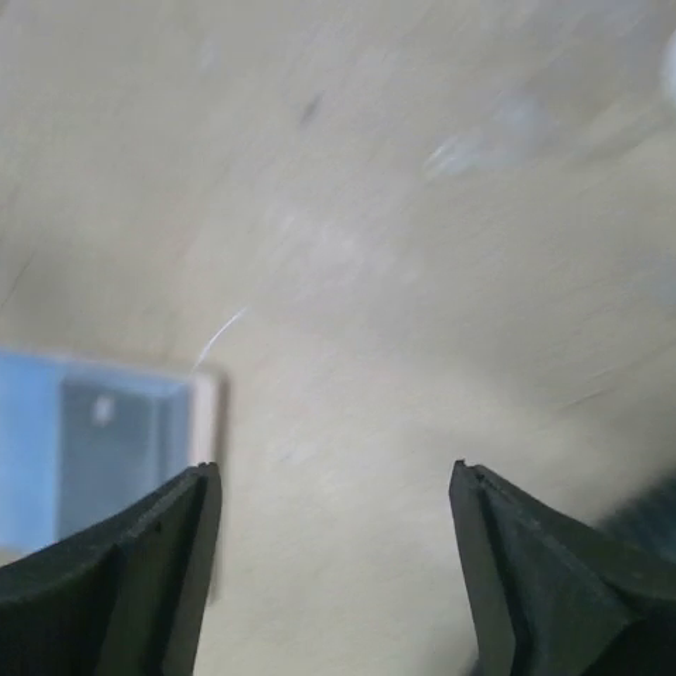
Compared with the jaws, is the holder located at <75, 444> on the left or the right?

Left.

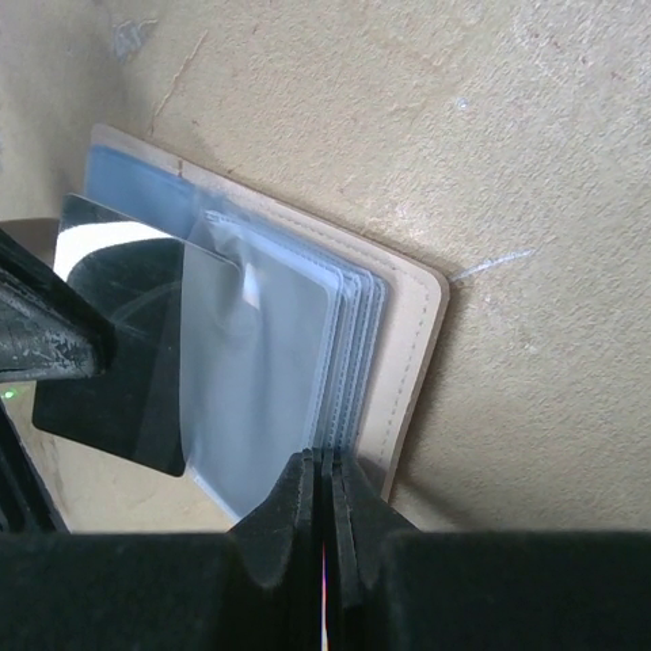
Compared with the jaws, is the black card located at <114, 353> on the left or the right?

Left.

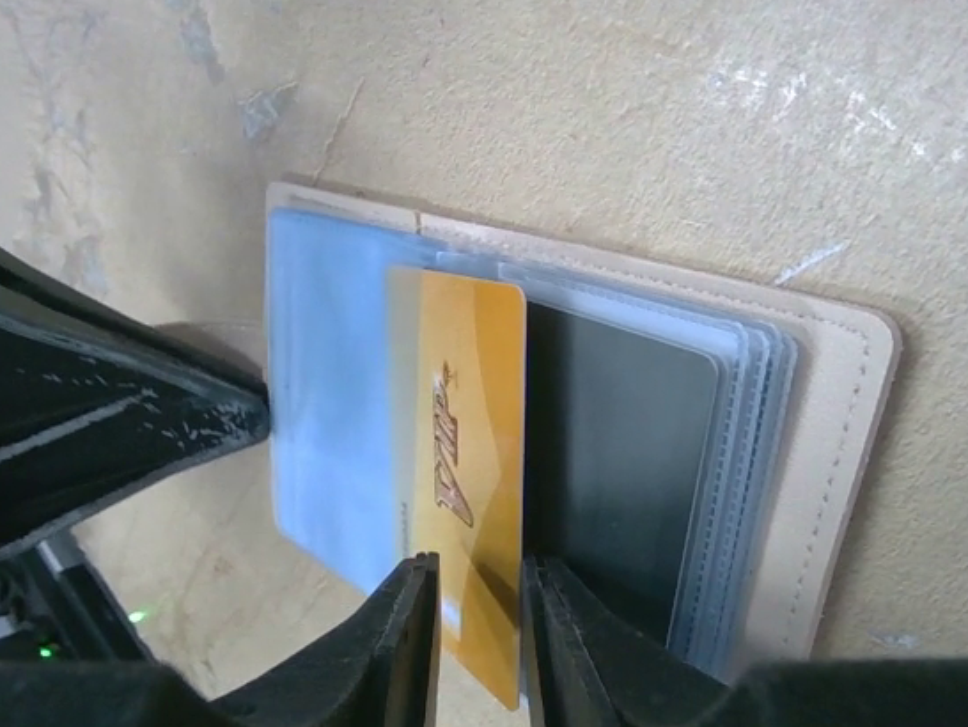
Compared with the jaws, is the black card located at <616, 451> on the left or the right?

Right.

